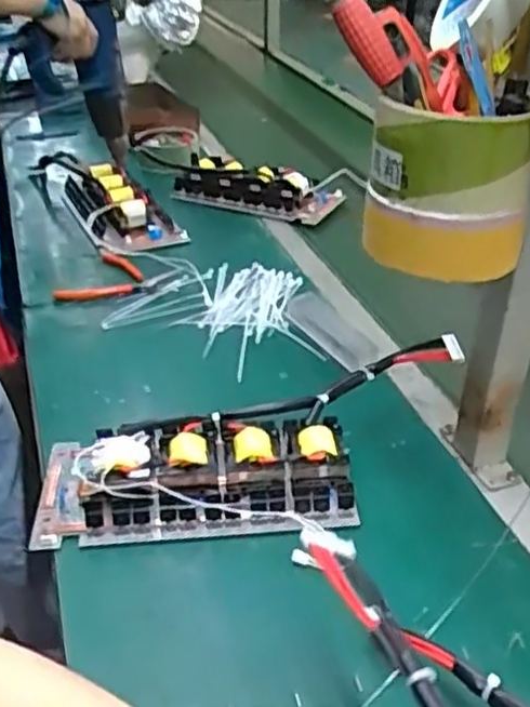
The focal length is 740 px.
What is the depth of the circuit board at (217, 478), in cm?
69.1
